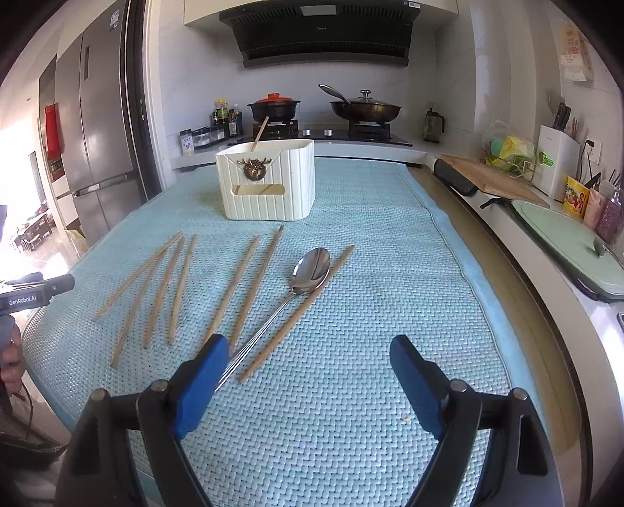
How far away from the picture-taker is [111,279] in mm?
293

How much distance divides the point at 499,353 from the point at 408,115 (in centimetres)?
132.3

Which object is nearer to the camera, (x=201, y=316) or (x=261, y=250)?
(x=201, y=316)

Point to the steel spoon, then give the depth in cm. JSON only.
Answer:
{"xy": [312, 269], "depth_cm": 26.5}

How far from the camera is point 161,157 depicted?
30.22 inches

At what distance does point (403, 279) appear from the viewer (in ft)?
0.89

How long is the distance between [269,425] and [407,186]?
592 mm

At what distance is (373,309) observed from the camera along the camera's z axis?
239 mm

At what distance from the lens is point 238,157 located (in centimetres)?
33.9

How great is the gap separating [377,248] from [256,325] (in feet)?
0.66

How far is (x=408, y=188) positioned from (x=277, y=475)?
0.60 m

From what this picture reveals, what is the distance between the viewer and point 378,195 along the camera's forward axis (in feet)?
1.62

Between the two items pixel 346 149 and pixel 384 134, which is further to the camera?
pixel 384 134

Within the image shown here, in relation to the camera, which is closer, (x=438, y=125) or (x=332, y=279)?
(x=332, y=279)

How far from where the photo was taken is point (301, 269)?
268mm

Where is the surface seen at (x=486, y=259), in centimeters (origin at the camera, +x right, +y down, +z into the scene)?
(28.0, -1.6, 30.1)

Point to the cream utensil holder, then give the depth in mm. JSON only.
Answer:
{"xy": [269, 183], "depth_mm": 360}

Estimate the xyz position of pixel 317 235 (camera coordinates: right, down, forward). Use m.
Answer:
(0.013, -0.051, 0.353)

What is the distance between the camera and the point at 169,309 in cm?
24.4
